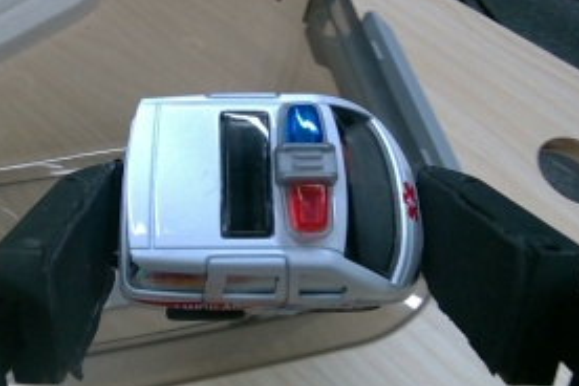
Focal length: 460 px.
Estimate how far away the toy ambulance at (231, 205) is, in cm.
8.8
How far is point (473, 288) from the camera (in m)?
0.076
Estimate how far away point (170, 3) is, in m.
0.212
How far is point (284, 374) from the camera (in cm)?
22.3
